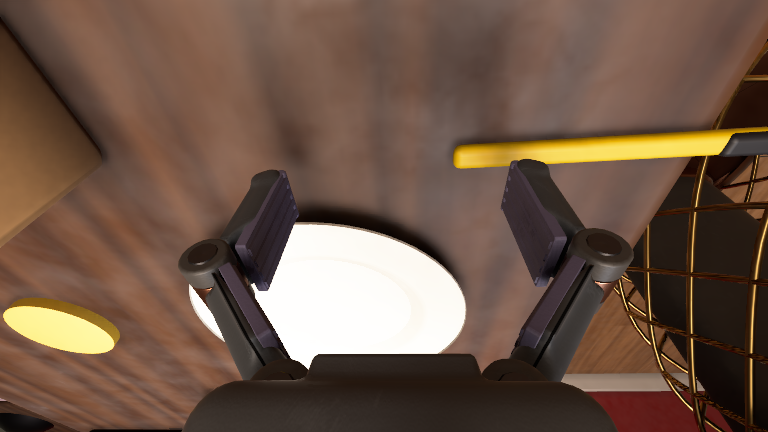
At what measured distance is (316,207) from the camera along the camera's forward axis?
0.184 meters

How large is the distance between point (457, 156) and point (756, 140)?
0.128 meters

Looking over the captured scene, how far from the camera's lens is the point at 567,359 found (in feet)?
0.249

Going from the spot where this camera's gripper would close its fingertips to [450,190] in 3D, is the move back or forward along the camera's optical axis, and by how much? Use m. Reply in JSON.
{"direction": "forward", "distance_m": 0.038}

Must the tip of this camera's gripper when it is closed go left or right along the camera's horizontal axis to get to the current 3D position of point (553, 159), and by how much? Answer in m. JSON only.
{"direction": "right", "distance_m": 0.074}

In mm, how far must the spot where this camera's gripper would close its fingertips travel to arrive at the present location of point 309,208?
69

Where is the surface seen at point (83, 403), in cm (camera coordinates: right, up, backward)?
(-39.5, -24.6, -42.0)

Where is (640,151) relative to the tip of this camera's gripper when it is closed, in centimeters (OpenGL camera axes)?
(11.2, 1.9, -1.0)

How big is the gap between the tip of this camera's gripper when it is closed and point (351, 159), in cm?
3.9

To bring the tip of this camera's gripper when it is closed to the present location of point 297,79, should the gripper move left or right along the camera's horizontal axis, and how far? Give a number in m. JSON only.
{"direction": "left", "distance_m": 0.042}

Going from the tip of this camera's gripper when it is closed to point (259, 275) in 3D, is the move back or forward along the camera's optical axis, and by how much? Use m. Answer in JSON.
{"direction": "back", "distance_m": 0.027}

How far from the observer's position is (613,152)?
0.482 ft

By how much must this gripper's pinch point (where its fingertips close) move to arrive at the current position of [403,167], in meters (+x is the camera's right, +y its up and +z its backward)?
(0.005, 0.015, -0.029)

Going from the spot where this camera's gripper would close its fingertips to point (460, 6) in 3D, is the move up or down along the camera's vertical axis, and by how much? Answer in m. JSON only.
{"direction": "up", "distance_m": 0.067}

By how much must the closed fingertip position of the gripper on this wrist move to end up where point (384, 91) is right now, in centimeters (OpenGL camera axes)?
(-0.5, 4.4, -0.3)

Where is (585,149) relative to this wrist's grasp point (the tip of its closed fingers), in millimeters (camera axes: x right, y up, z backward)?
(87, 20, -11)

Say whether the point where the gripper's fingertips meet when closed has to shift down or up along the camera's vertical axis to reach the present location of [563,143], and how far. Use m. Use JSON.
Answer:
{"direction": "up", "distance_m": 0.023}

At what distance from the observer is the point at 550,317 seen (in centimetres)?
7.5
